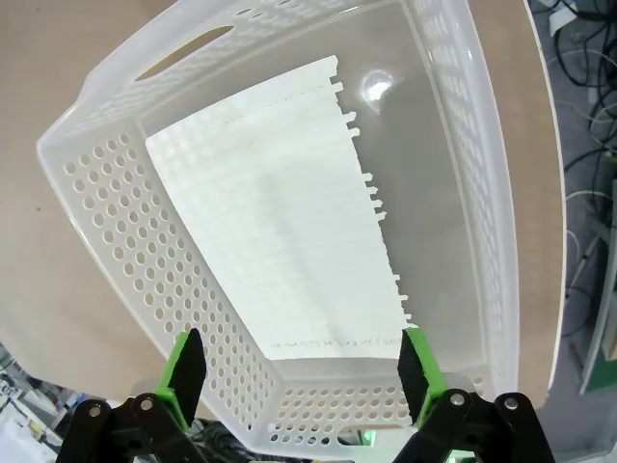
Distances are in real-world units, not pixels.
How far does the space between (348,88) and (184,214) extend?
0.14m

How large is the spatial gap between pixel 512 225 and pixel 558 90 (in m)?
1.00

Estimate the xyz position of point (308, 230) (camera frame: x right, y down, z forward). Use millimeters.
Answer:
(0, -6, 218)

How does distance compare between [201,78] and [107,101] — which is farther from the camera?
[201,78]

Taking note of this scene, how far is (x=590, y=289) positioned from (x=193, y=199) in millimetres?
1425

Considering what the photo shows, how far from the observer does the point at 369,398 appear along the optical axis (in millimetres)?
265

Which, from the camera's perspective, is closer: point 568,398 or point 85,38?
point 85,38

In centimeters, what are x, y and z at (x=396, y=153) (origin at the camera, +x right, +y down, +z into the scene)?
(4.7, -4.6, 18.0)

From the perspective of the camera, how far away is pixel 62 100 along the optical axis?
217 mm

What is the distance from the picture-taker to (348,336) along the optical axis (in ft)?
0.85

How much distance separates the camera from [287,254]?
0.23m

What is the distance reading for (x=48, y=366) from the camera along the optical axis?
1.901 ft

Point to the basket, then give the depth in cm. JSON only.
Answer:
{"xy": [106, 221], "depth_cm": 18.6}

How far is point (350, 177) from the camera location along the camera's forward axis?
193mm

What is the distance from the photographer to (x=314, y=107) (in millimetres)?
177

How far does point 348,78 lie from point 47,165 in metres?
0.17

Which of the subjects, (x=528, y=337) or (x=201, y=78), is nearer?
(x=201, y=78)

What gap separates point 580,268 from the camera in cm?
100.2
